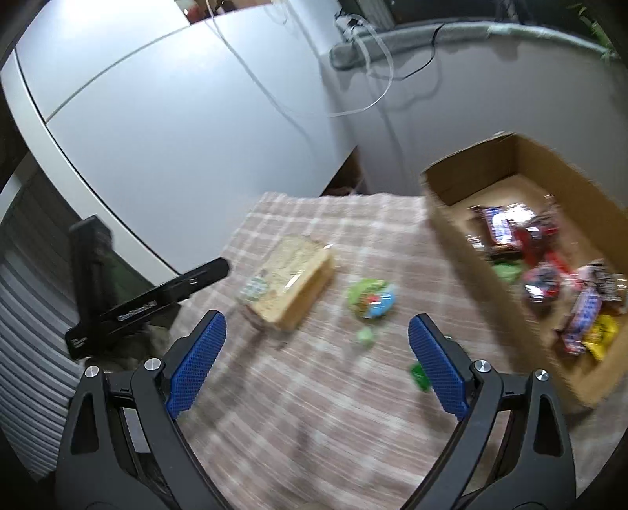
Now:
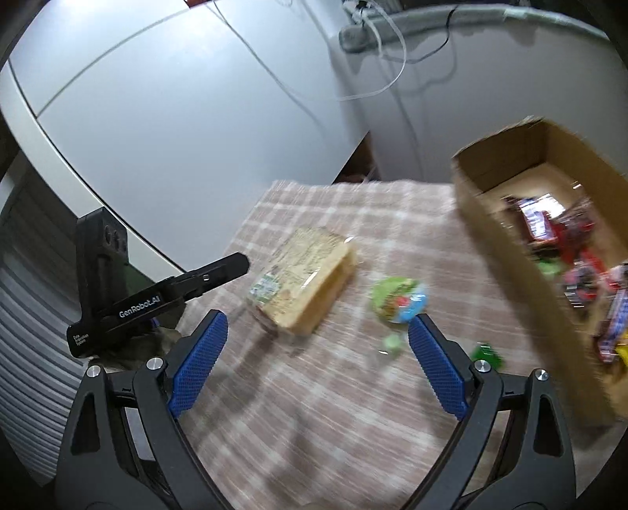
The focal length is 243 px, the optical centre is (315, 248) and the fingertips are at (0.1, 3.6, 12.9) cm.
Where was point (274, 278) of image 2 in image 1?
[263, 280]
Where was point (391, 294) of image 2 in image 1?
[363, 293]
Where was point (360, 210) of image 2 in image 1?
[341, 220]
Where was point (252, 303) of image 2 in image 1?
[242, 302]
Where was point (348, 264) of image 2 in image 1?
[327, 268]
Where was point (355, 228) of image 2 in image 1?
[336, 236]
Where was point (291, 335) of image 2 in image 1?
[277, 330]
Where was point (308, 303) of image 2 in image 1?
[291, 301]
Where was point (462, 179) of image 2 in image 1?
[429, 192]
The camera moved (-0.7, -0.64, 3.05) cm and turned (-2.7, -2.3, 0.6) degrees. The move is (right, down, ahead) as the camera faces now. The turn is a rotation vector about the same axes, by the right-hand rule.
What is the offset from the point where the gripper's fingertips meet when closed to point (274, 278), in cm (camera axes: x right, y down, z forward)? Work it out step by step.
In image 1: (263, 280)
Lens distortion: small
Corrected for the turn = (263, 280) rotated by (2.7, 2.3, -0.6) degrees = (274, 269)
Shift in y = 269 - 278 = -9 px, too small to triangulate
Depth by eye ~ 23.8 cm
Right of the camera = (x - centre x) * depth / focal length = (274 - 315) * 23.8 / 243 = -4.0 cm
Down from the camera = (y - centre y) * depth / focal length = (278 - 248) * 23.8 / 243 = 2.9 cm
Offset = (right, down, depth) - fingertips = (-4.0, 2.9, 23.8) - (0.1, 3.6, 12.9) = (-4.1, -0.7, 10.9) cm
If I closed now, would that point be between the fingertips? no
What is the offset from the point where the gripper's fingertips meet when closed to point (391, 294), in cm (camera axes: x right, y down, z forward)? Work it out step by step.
In image 1: (363, 293)
Lens distortion: too large to triangulate
Depth by eye ~ 18.4 cm
Right of the camera ~ 6.0 cm
Down from the camera ~ 3.7 cm
Offset = (right, down, depth) - fingertips = (6.0, 3.7, 18.4) - (0.1, 3.6, 12.9) = (5.9, 0.1, 5.5) cm
If I closed now, would that point be between the fingertips? no
